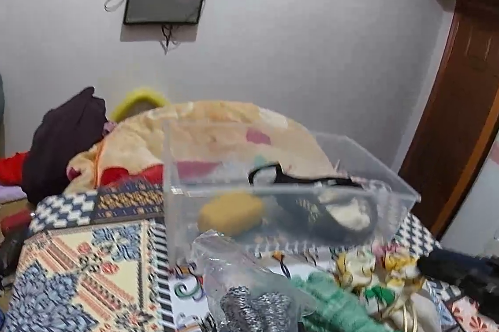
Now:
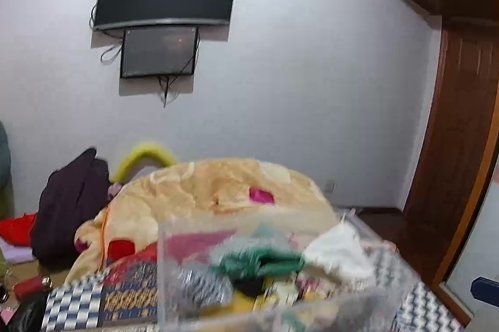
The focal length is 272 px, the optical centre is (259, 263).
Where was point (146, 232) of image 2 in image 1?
[141, 160]
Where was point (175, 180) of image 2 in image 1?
[173, 117]
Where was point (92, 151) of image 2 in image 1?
[90, 89]
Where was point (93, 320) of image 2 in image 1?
[85, 218]
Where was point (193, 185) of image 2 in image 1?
[191, 122]
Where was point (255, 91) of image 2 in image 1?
[258, 45]
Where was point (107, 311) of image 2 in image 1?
[101, 209]
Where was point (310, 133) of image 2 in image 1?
[309, 90]
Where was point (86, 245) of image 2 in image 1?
[78, 173]
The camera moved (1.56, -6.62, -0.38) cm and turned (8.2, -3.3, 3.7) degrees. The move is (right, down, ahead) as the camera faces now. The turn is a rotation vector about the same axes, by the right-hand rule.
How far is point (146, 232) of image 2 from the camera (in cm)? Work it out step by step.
Same point in image 1: (141, 160)
Lens distortion: too large to triangulate
Depth by eye: about 64.7 cm
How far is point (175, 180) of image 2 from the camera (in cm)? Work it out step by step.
Same point in image 1: (173, 117)
Lens distortion: too large to triangulate
Depth by eye: about 78.7 cm
